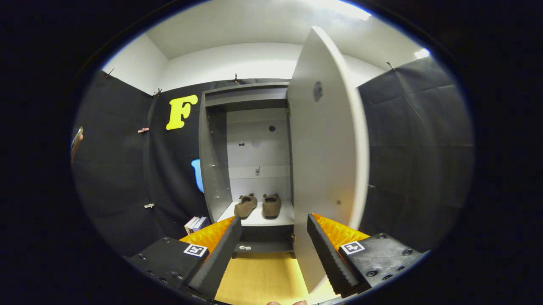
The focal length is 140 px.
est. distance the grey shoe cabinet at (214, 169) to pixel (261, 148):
286 millimeters
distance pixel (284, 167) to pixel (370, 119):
994 millimeters
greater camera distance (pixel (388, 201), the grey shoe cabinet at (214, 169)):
pixel (388, 201)
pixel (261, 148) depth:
755 millimeters
